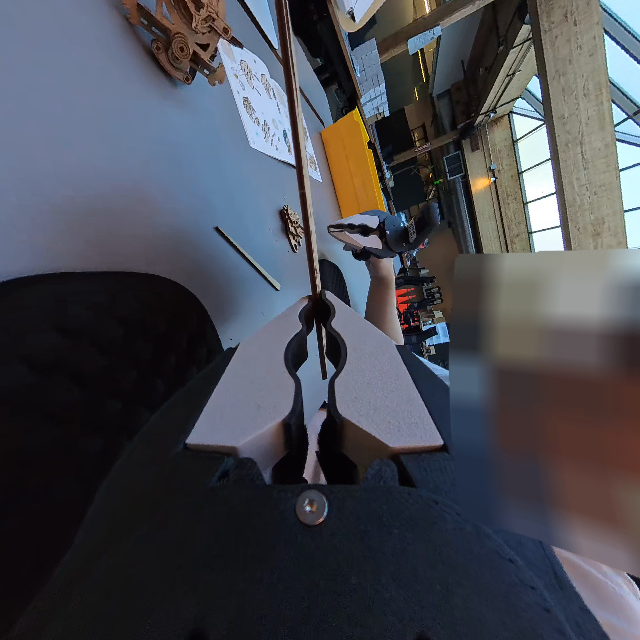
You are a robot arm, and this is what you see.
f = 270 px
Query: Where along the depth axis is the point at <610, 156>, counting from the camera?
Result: It's about 131.9 inches away.
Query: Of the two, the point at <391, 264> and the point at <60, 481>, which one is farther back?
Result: The more distant is the point at <391, 264>.
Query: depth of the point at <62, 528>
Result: Somewhere near 3.9 inches.
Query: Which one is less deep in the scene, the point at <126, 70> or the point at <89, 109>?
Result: The point at <89, 109> is closer to the camera.
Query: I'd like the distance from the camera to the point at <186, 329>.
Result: Somewhere near 6.6 inches.
